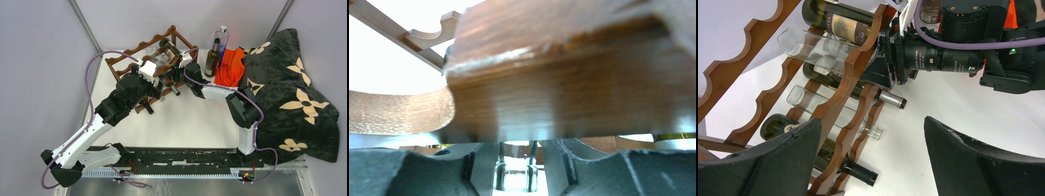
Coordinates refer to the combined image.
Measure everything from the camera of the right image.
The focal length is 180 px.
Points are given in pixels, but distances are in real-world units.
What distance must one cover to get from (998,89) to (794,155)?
0.25 m

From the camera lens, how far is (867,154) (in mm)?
444

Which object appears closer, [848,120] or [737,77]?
[737,77]

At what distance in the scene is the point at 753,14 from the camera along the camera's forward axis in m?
0.50

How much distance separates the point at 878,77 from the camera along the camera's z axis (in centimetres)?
31.8

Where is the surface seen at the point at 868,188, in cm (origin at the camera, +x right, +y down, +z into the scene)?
(-1.5, 21.1, 41.3)

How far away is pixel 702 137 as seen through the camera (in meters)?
0.29

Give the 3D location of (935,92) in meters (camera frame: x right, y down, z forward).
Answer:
(0.169, -0.018, 0.489)

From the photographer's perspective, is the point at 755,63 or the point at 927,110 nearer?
the point at 927,110

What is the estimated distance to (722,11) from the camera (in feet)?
1.50

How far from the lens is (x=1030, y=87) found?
0.681 ft

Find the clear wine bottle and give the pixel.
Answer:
(817, 47)

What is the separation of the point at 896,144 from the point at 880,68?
0.22 meters

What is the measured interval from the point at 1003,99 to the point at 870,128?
355mm

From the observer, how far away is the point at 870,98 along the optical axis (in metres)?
0.36

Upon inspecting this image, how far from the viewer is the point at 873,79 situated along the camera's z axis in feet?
1.07

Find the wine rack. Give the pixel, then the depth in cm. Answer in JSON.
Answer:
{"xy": [849, 77], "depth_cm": 25.1}

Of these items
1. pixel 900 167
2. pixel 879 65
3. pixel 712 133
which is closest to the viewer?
pixel 879 65

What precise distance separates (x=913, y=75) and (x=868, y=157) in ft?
0.80
